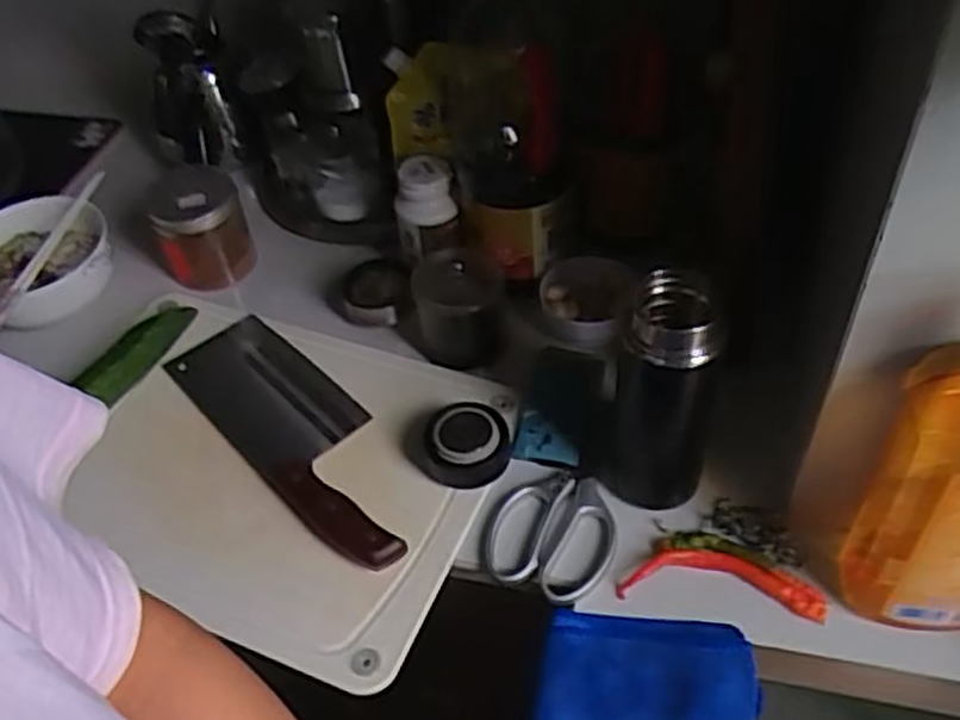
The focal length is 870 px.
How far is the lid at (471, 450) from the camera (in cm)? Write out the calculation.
Edges: (423, 445), (510, 445)
True span ~ 6.8 cm
Apparent span = 510 - 423 = 87 px
Depth = focal length * true span / apparent span = 870 * 6.8 / 87 = 68.0 cm
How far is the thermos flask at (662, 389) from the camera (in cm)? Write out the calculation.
Edges: (685, 269), (639, 507)
True span ~ 17.0 cm
Apparent span = sqrt((685 - 639)**2 + (507 - 269)**2) = 242 px
Depth = focal length * true span / apparent span = 870 * 17.0 / 242 = 61.1 cm
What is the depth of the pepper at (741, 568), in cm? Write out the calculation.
Edges: (618, 583), (827, 609)
True span ~ 14.8 cm
Apparent span = sqrt((827 - 618)**2 + (609 - 583)**2) = 211 px
Depth = focal length * true span / apparent span = 870 * 14.8 / 211 = 61.0 cm
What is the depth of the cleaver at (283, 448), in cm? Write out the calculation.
Edges: (210, 337), (407, 549)
True span ~ 24.0 cm
Apparent span = sqrt((407 - 210)**2 + (549 - 337)**2) = 289 px
Depth = focal length * true span / apparent span = 870 * 24.0 / 289 = 72.2 cm
